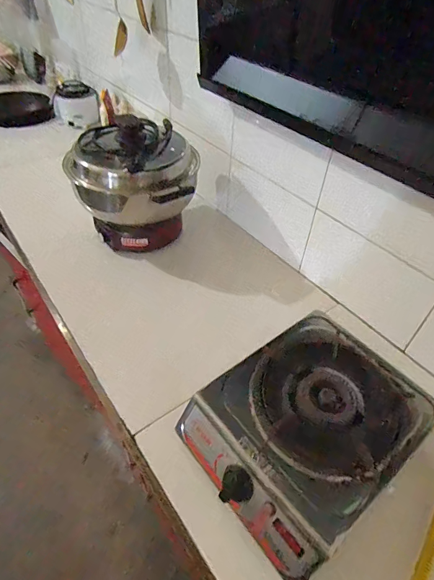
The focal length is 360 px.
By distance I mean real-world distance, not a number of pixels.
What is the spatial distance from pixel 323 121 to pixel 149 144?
0.435 meters

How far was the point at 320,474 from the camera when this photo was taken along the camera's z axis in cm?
53.1

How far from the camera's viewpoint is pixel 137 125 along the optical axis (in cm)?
92.3

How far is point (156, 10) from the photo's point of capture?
40.66 inches

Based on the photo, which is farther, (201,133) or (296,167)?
(201,133)

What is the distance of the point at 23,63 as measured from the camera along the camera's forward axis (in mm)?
2109

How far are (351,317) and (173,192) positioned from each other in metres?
0.533

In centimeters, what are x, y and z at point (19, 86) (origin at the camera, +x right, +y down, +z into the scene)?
(-121.5, -124.9, 222.0)

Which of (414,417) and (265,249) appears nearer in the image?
(414,417)

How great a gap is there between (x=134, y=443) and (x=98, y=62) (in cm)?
157.3

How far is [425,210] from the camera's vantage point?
756mm

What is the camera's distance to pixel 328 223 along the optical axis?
2.884 ft

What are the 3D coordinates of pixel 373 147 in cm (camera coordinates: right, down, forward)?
(29.0, -26.3, 66.8)

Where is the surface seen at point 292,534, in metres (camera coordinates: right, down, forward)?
(0.104, 0.333, 0.492)

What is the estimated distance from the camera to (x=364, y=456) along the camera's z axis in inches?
21.53

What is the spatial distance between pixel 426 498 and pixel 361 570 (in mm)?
155

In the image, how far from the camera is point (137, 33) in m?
1.077

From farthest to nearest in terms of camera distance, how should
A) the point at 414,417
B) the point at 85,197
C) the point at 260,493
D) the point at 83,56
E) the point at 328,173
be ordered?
the point at 83,56
the point at 85,197
the point at 328,173
the point at 414,417
the point at 260,493

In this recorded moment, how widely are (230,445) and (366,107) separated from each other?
2.064ft

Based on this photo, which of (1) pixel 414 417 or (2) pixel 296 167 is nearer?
(1) pixel 414 417

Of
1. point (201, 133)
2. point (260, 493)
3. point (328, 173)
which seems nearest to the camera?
point (260, 493)

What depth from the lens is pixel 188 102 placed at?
1155 millimetres

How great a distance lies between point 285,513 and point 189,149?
825 millimetres
